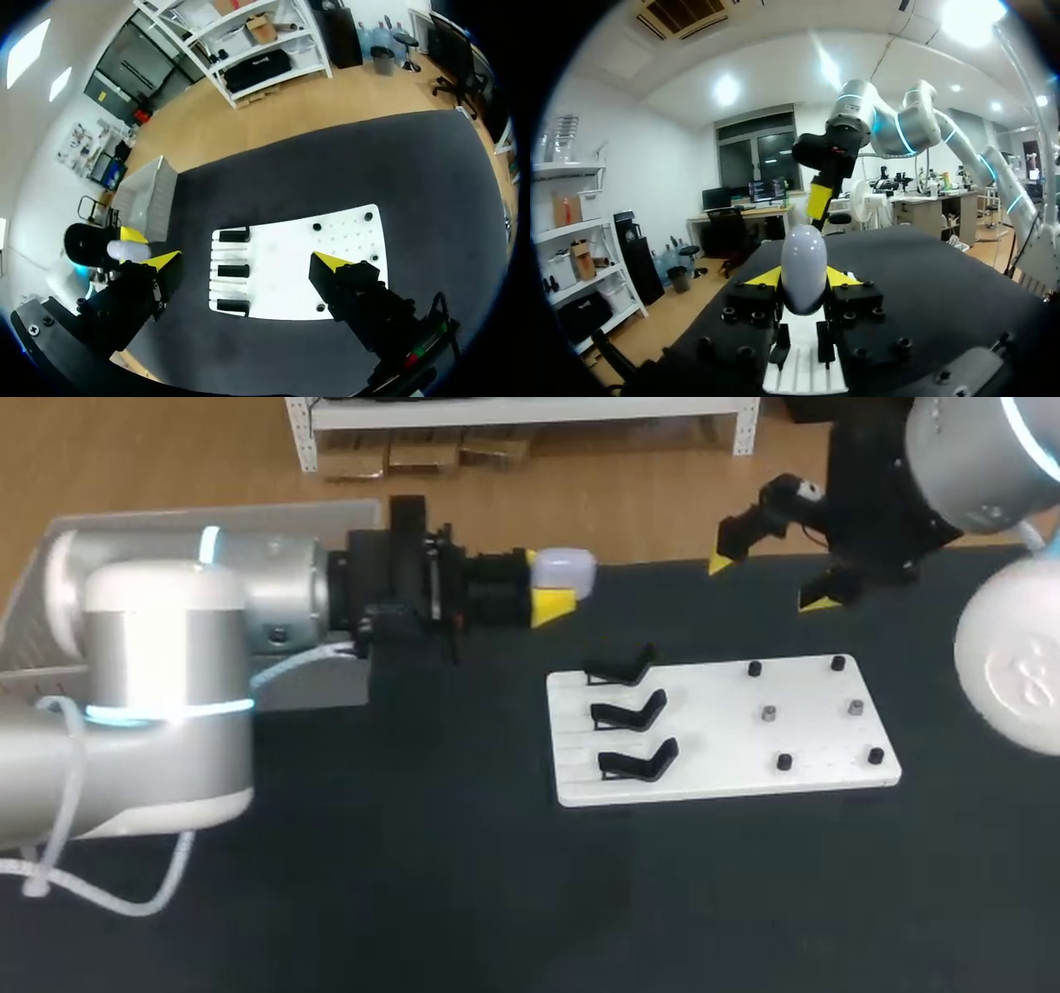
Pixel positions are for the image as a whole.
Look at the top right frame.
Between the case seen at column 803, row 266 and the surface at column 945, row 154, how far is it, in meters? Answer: 3.778m
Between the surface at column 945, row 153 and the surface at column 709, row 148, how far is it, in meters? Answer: 4.682m
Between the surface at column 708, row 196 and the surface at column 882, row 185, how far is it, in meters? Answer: 2.591m
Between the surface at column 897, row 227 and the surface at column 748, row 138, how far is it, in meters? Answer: 3.076m
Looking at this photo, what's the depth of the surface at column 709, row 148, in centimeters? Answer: 302.2cm
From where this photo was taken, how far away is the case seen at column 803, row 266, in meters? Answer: 0.082m
